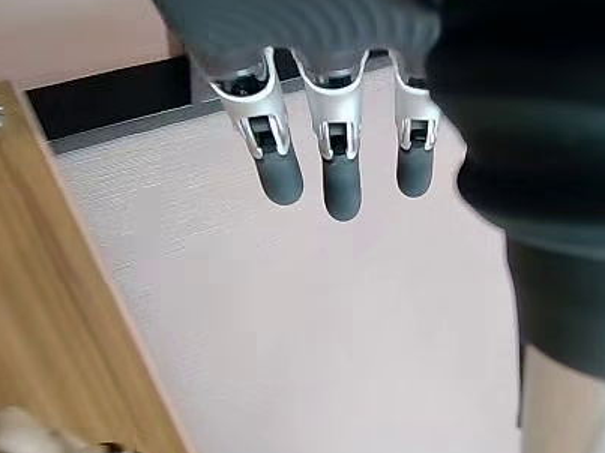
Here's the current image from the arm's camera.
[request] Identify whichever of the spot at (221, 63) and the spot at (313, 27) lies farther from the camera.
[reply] The spot at (221, 63)
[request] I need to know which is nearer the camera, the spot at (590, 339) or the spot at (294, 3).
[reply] The spot at (590, 339)
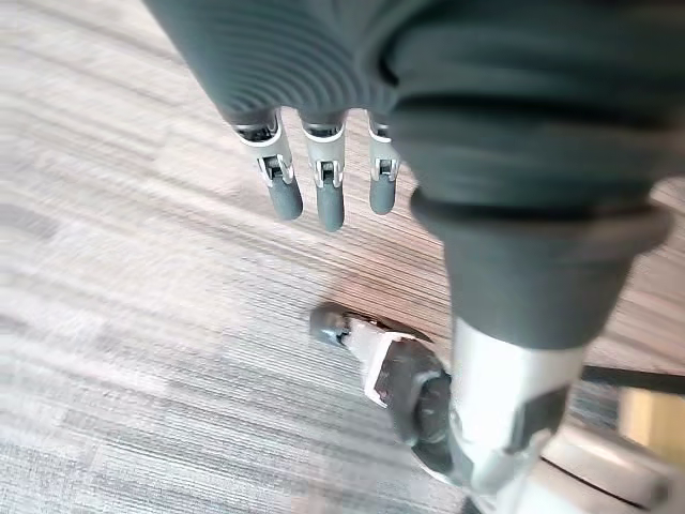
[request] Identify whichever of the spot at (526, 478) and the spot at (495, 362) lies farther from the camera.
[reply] The spot at (526, 478)
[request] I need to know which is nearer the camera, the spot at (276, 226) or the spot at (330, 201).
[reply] The spot at (330, 201)
